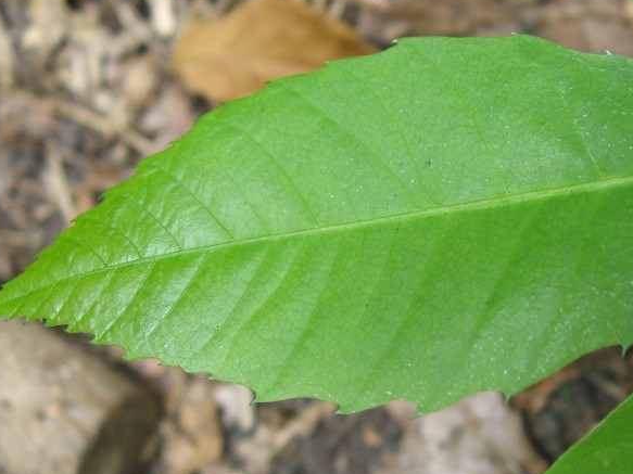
What is the distance between the camera and the brown dried leaf fragment at <261, 48>?
31.3 cm.
What is the distance between the camera and pixel <161, 392>?
30.9 cm.
What is the distance between the camera and pixel <618, 148>?
18.4 cm.
What is the distance between the camera and pixel <139, 36>?
33.7 cm.
What is the distance between the camera and pixel <39, 463>?
28.7 cm.
In the actual world, the brown dried leaf fragment at <261, 48> is how far from pixel <139, 36>?
4.5 cm.
